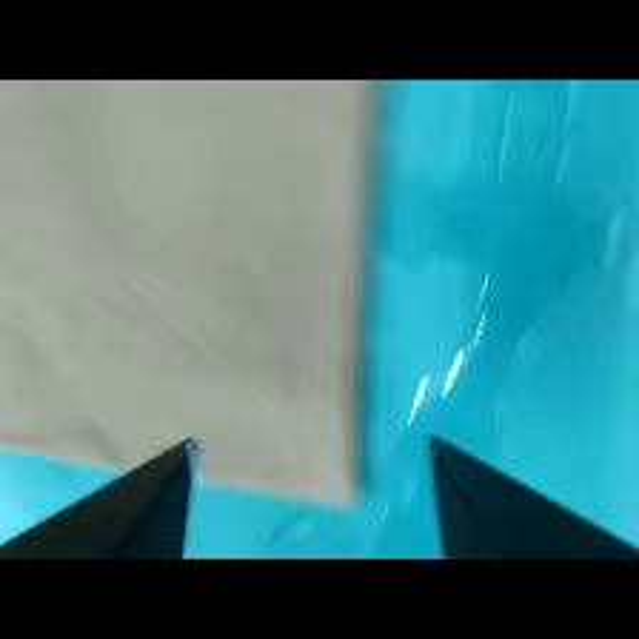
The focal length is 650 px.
The picture puts the spot at (149,158) at a depth of 9.7 inches.
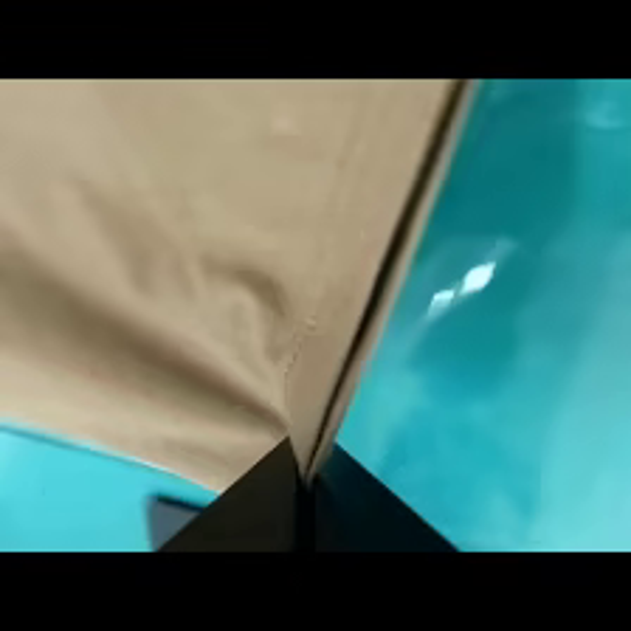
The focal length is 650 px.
The picture puts the spot at (133,147) at a depth of 8.7 inches.
